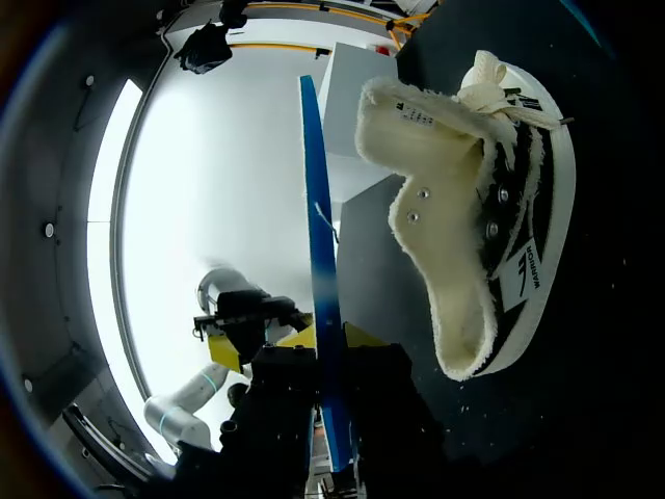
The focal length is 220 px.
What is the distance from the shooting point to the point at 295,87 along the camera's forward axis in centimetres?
146.0

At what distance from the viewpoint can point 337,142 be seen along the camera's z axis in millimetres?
322

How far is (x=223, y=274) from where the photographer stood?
1.047 feet

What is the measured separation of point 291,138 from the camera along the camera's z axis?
1.52 meters

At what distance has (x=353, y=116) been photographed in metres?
0.33

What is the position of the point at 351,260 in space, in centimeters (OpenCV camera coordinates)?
(5.2, 3.8, 58.3)

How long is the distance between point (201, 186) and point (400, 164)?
172.6cm

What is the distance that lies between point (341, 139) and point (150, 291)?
2009 mm

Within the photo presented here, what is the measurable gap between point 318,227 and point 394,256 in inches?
10.91

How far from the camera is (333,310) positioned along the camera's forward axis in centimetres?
9.1

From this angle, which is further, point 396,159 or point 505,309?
point 396,159

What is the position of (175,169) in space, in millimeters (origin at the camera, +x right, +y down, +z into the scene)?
(-1281, -622, 1373)

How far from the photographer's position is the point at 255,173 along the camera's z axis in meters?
1.50

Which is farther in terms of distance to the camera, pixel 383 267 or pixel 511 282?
pixel 383 267

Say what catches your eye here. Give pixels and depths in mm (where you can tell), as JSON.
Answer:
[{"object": "insole", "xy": [316, 208], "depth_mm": 98}, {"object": "worktop", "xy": [614, 365]}, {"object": "shoe", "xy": [487, 198]}]

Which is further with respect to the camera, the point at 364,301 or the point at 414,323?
the point at 364,301

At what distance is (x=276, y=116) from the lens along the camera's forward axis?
1472 mm

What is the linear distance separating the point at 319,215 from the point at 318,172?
2.2cm
